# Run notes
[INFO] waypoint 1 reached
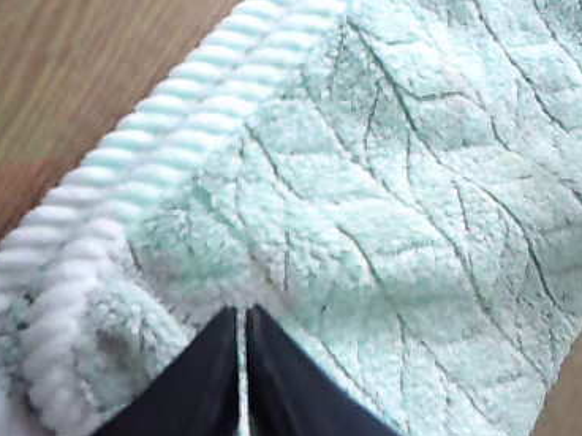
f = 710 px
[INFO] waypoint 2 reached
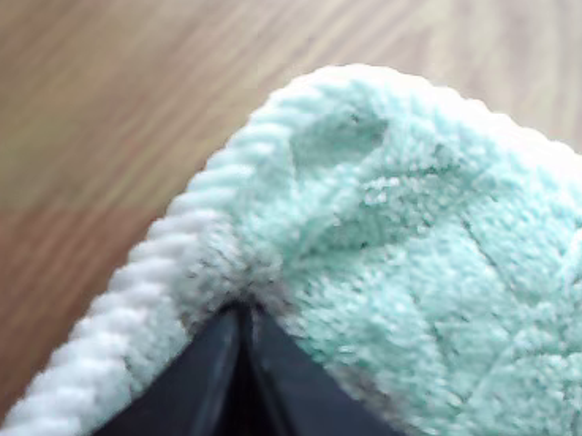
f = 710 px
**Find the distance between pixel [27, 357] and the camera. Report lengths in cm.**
13.3 cm

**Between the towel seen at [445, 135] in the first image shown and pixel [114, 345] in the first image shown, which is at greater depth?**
The towel seen at [445, 135] in the first image shown

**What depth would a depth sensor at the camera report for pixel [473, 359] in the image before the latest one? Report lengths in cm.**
20.3 cm

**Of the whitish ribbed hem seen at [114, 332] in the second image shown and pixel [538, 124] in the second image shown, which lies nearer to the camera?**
The whitish ribbed hem seen at [114, 332] in the second image shown

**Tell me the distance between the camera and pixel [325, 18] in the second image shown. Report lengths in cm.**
17.0 cm

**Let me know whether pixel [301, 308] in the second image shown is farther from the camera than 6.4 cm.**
Yes

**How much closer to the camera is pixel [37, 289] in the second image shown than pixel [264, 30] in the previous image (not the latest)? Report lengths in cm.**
3.7 cm

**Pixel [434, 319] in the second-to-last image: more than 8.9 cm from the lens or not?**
Yes

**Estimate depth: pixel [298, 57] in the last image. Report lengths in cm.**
16.4 cm

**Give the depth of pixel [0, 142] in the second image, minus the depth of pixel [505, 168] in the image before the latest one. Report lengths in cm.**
-6.0 cm

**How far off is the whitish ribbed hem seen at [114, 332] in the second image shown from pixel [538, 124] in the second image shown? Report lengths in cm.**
10.1 cm

